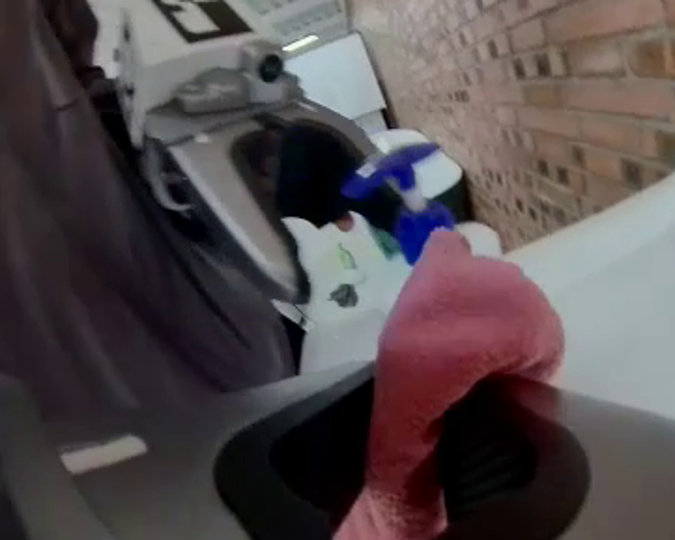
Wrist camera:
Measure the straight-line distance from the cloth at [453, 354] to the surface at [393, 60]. 92.6 in
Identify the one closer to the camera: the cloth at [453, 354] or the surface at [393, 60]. the cloth at [453, 354]
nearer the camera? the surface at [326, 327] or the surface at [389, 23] the surface at [326, 327]
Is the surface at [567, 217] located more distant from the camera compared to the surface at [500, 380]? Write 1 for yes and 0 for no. 1
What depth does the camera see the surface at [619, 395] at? 4.8 in
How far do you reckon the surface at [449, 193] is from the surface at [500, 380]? 49.1 in
